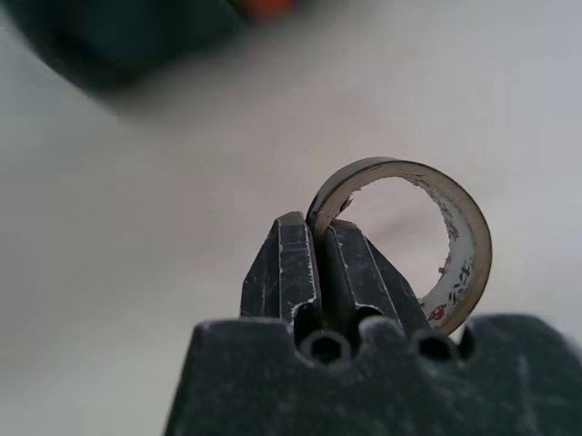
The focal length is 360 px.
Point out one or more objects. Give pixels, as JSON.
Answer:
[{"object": "tape roll", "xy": [436, 238]}]

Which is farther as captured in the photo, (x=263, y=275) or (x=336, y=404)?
(x=263, y=275)

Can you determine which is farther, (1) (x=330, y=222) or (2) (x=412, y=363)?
(1) (x=330, y=222)

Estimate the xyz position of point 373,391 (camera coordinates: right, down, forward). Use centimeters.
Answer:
(1.2, 2.4, 4.9)

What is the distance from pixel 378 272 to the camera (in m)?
0.073

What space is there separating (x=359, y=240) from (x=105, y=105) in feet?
0.426

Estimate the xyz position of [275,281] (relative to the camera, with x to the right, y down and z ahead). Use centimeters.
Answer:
(-0.2, 1.2, 7.0)

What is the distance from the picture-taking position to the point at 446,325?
96 mm

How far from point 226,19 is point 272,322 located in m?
0.135

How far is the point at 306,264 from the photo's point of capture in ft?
0.240

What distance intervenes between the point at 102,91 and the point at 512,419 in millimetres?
175

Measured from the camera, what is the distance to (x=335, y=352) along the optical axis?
6.1cm

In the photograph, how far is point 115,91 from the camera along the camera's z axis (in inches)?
6.12

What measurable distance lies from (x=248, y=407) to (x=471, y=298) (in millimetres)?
72

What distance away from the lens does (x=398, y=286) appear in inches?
2.74

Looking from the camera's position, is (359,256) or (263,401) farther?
(359,256)

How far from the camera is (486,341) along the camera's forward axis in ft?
0.187

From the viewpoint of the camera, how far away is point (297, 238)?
0.273 feet
